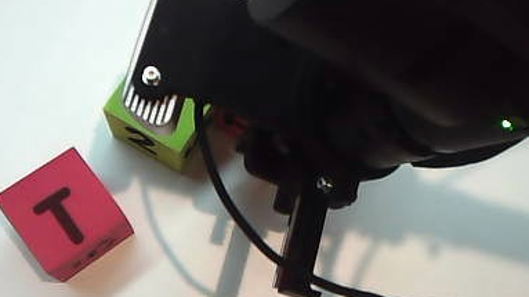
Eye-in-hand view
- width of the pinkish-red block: 4.9 cm
